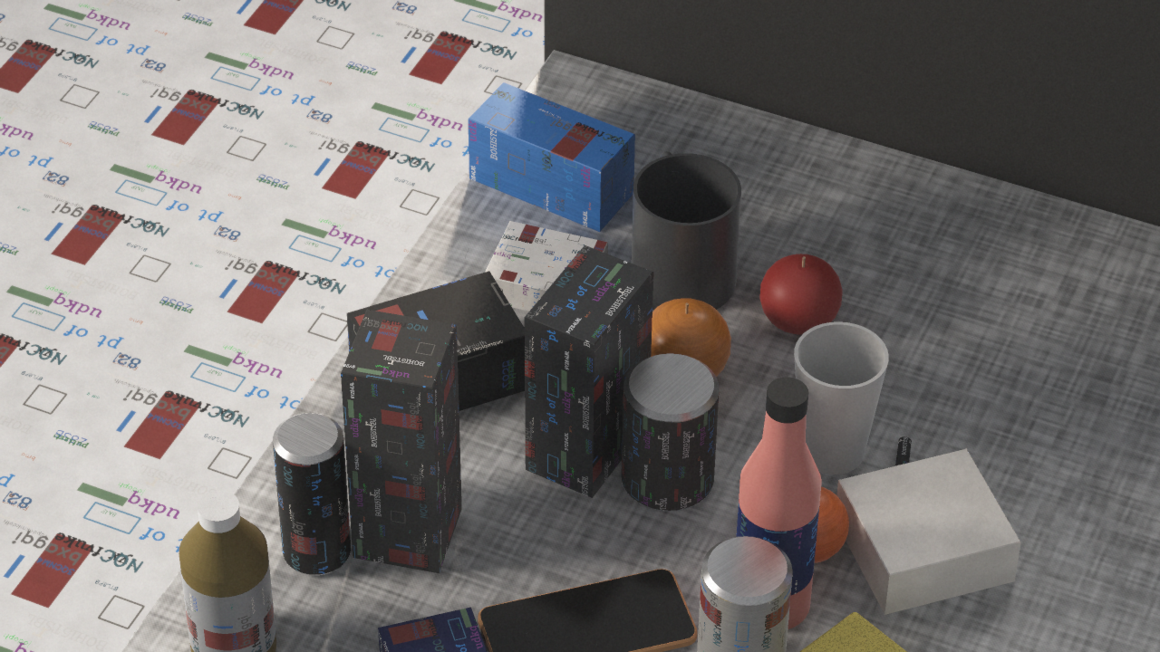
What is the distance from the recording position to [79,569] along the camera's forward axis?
3563mm

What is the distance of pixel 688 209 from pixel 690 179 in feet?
0.112

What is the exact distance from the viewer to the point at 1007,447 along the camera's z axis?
2.493 metres

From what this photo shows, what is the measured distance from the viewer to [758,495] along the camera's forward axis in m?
2.258

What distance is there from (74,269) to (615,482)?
5.309ft

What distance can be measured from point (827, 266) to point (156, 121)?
1763 millimetres

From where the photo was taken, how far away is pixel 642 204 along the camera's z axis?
2599 mm

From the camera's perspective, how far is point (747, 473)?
2.267 metres

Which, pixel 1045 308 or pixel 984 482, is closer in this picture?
pixel 984 482

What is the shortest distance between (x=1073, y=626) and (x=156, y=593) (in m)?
1.462

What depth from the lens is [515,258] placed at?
260.5 cm

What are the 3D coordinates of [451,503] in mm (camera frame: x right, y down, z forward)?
(-99, 137, 2394)

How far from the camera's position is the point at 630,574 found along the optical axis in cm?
239.3

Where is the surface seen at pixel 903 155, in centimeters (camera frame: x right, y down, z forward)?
(28.8, -15.2, 274.8)

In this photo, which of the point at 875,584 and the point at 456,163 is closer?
the point at 875,584

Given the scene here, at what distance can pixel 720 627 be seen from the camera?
2.244m

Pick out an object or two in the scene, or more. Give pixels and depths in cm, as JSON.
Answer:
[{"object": "box", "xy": [551, 157], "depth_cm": 264.5}]

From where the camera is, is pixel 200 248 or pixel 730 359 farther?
pixel 200 248
